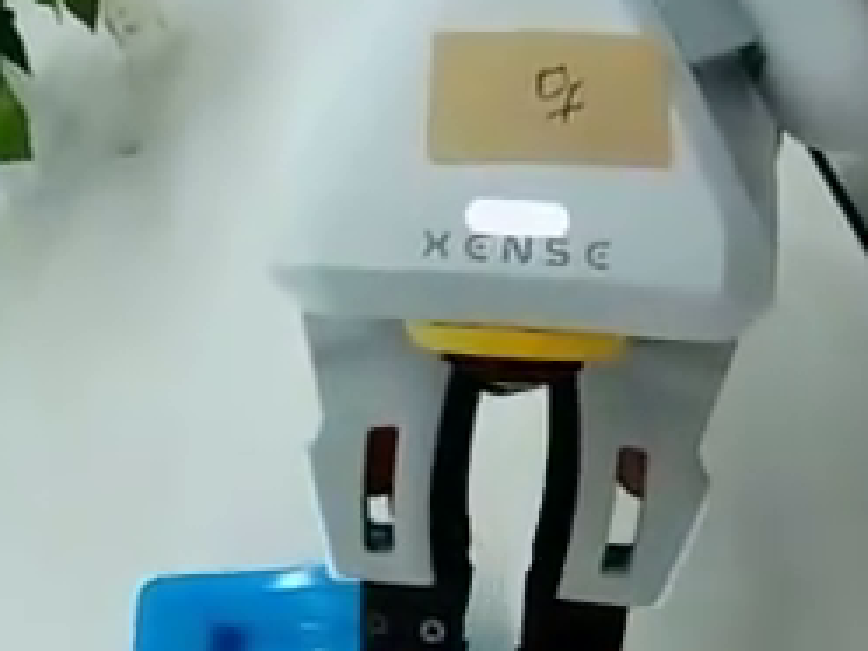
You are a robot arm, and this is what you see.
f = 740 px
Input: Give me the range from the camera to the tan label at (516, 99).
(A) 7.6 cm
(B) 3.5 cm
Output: A
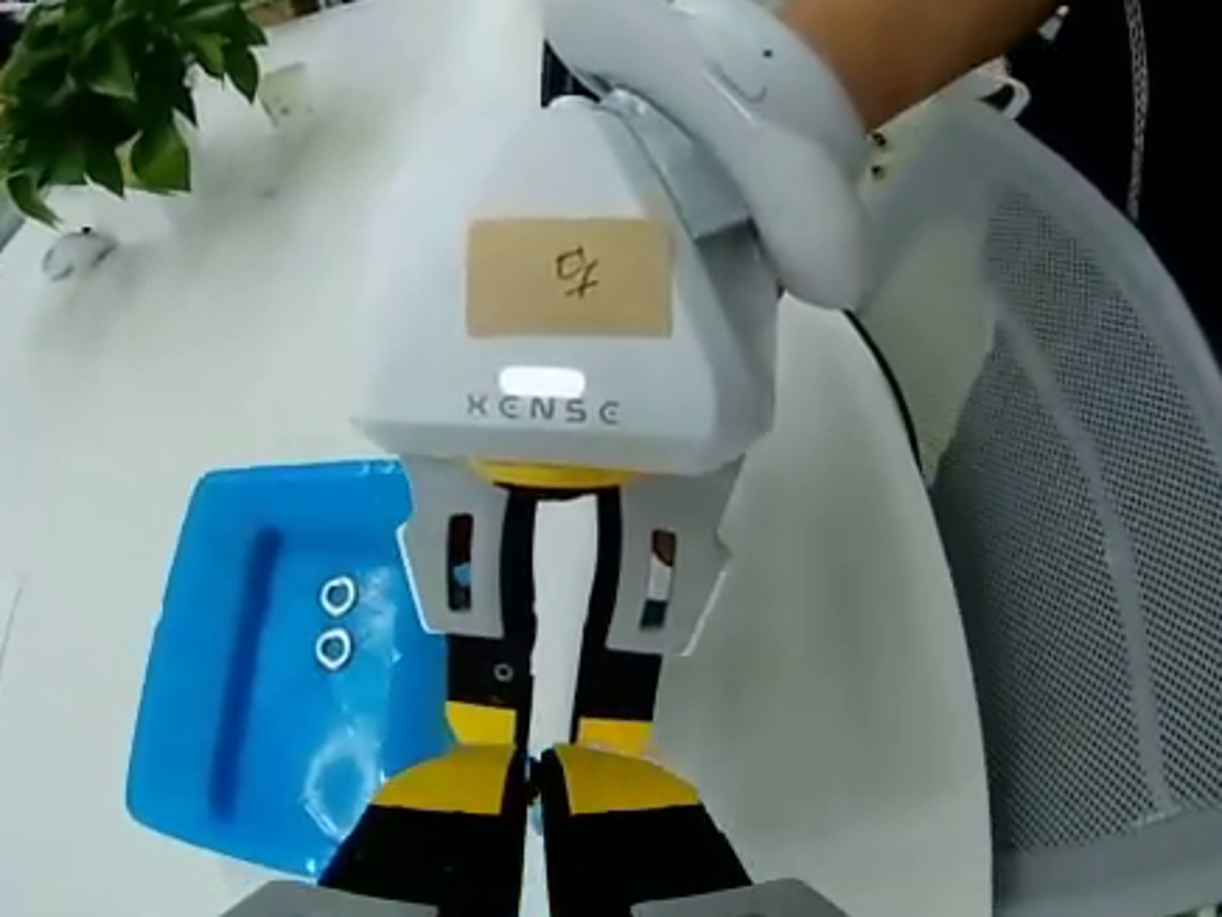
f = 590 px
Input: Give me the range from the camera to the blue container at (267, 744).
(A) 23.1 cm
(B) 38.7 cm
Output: A
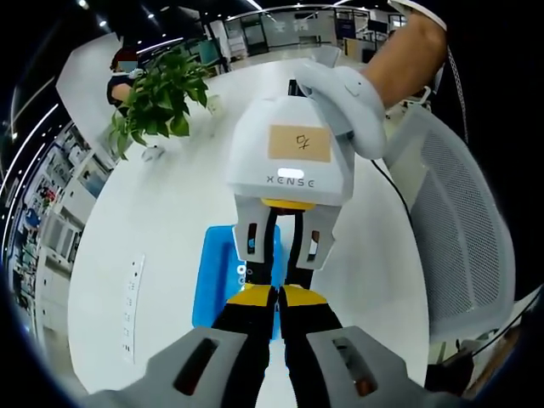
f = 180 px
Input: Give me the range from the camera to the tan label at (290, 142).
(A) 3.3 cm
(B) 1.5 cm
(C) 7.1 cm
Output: C
